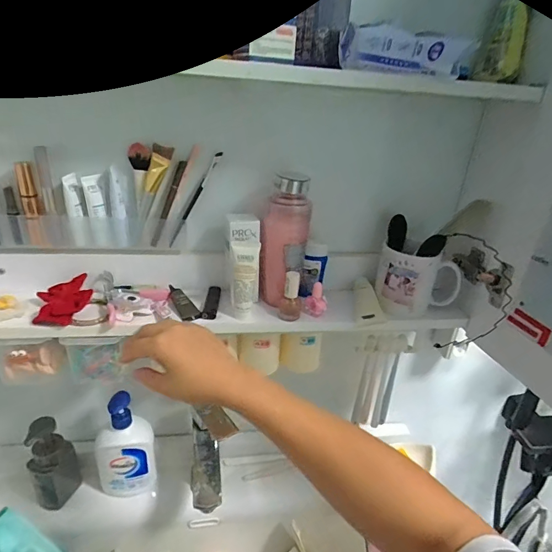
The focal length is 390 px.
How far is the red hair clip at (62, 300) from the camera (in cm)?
50.6
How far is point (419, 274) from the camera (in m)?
0.535
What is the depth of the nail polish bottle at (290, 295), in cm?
52.7
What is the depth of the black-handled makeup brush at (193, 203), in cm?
53.7
